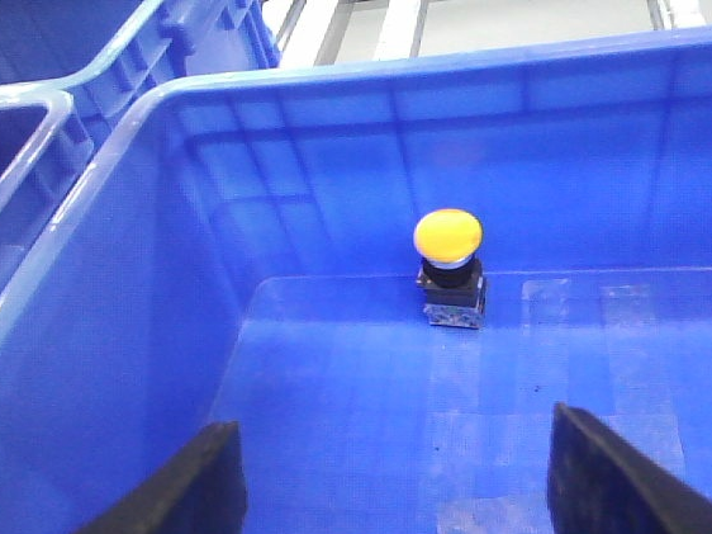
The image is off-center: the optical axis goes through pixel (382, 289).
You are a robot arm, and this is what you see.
(1) where's the yellow button relative to the fingertips? xyz in cm, axes x right, y forward, z up
Solution: (3.3, 23.8, 6.4)
